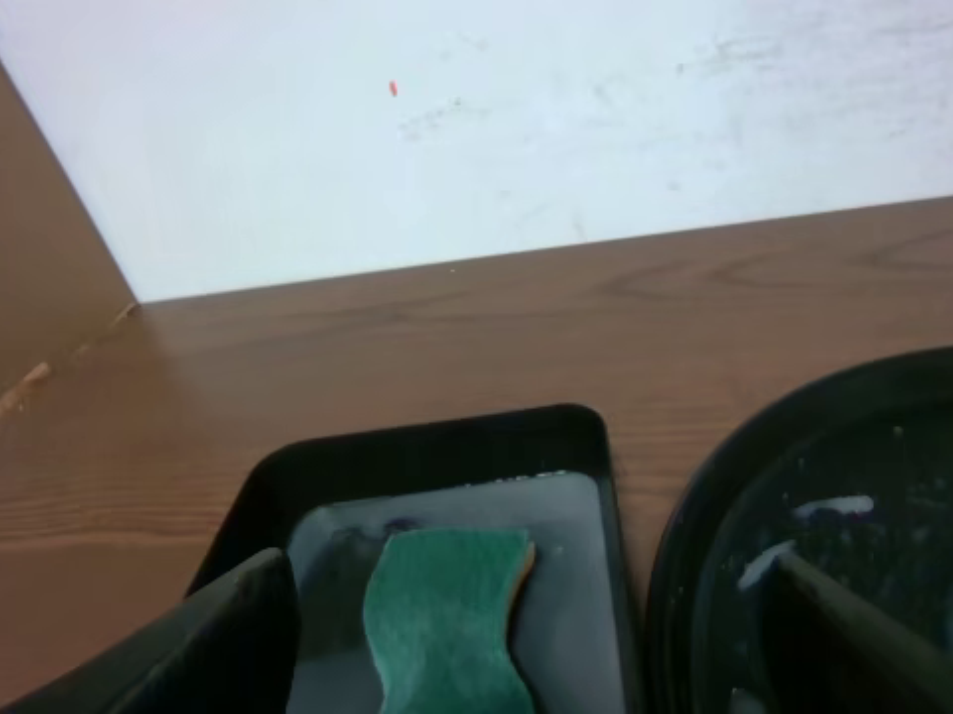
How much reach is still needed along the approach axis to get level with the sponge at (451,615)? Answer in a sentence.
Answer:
To be level with the sponge at (451,615), the gripper must still advance 11 centimetres.
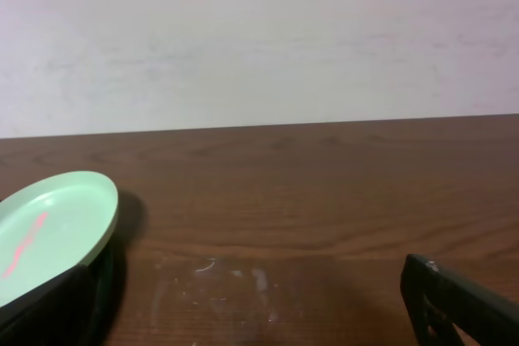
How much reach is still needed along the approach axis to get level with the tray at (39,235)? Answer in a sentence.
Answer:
To be level with the tray at (39,235), the gripper must still advance 22 centimetres.
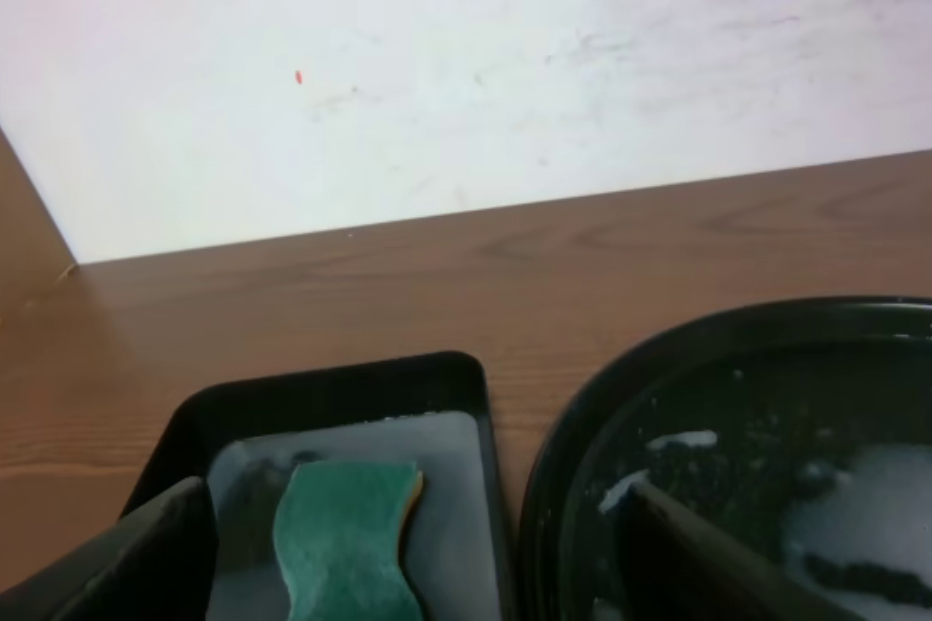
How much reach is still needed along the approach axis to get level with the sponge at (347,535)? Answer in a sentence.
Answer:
To be level with the sponge at (347,535), the gripper must still advance 11 centimetres.
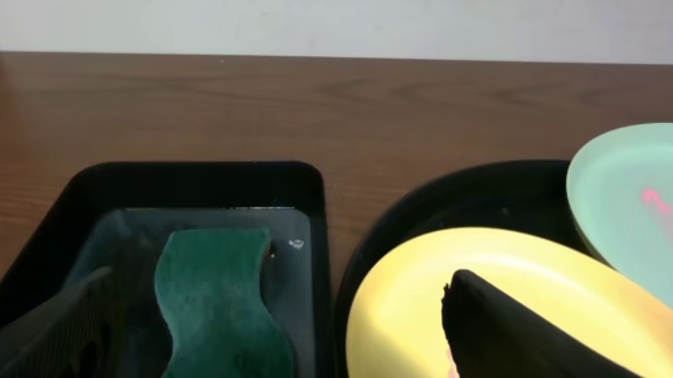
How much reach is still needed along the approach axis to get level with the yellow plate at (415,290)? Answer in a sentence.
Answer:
To be level with the yellow plate at (415,290), the gripper must still advance 13 centimetres.
